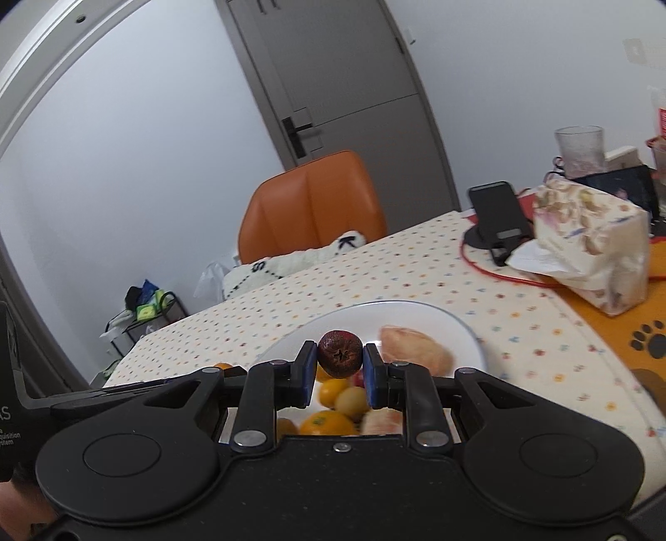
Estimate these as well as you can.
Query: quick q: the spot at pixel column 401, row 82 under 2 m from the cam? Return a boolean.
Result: true
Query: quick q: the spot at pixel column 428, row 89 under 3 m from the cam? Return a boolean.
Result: true
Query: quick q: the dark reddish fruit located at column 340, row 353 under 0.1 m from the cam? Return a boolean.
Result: false
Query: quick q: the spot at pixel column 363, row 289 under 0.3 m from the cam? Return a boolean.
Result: false
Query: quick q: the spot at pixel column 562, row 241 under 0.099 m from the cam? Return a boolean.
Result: false
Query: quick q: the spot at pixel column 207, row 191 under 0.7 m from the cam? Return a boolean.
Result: false
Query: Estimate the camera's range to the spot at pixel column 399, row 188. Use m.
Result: around 1.68 m
